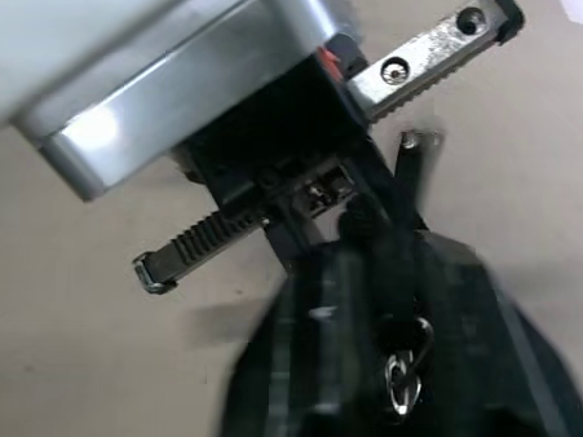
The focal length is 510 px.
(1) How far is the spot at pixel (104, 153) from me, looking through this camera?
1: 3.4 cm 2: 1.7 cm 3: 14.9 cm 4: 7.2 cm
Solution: 4
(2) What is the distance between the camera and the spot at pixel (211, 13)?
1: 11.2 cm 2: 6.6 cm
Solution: 2
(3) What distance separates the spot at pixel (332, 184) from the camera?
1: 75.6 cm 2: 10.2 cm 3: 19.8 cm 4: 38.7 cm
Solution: 2
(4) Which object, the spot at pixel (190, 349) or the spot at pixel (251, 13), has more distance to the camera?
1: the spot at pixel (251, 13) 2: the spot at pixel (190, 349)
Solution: 2
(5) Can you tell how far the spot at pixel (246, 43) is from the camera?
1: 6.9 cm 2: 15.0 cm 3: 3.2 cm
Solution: 1
